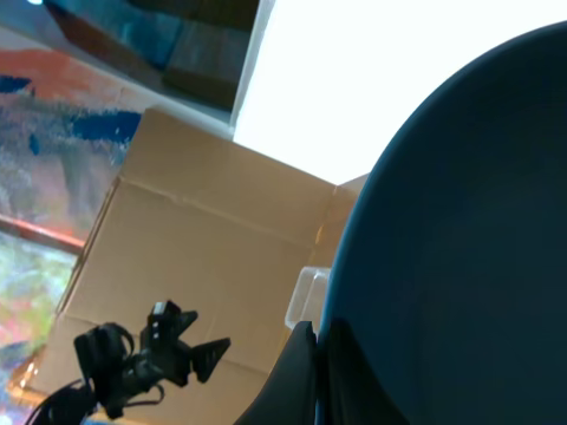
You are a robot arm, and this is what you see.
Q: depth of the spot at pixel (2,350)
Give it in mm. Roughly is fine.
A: 1011 millimetres
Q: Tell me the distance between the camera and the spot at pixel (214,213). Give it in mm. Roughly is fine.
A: 1136 millimetres
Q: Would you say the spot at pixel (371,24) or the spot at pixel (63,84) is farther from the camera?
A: The spot at pixel (63,84)
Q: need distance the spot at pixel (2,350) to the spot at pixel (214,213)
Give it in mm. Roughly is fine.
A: 622 millimetres
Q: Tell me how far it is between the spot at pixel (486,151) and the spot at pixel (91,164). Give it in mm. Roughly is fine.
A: 1135 millimetres
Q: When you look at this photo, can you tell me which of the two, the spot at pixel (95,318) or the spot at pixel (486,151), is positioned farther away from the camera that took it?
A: The spot at pixel (95,318)
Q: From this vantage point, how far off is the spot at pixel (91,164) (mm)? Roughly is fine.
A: 1088 millimetres
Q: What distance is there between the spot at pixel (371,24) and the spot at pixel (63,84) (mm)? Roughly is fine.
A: 950 millimetres
